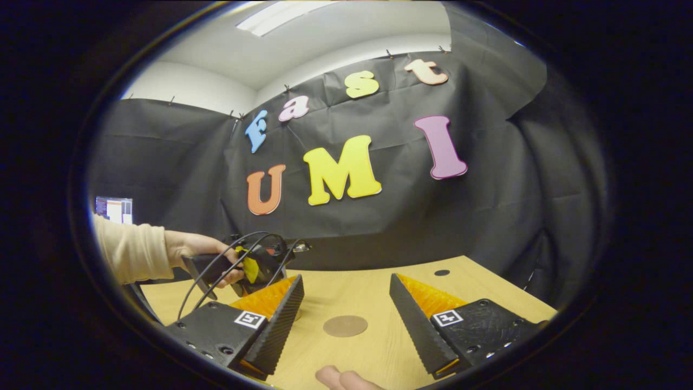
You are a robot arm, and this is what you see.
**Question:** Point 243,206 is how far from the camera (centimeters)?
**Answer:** about 100.6 centimeters

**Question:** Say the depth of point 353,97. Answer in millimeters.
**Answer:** about 854 millimeters

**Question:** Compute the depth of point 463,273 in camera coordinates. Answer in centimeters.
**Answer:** about 41.8 centimeters

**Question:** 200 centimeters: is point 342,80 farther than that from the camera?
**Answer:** no

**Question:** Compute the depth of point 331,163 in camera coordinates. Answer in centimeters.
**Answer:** about 83.0 centimeters

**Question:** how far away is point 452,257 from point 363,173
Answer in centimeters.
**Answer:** about 56.7 centimeters

